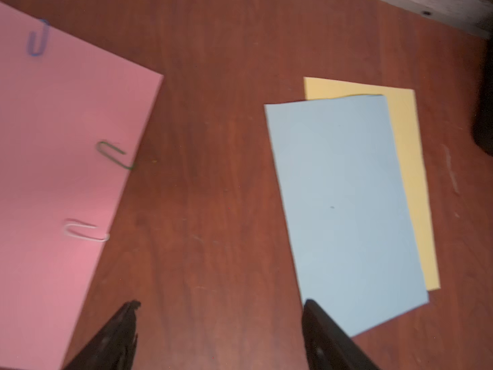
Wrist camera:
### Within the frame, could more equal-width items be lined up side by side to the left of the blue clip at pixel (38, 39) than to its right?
No

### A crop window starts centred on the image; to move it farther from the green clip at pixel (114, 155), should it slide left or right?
Right

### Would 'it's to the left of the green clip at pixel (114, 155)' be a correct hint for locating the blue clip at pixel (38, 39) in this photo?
Yes

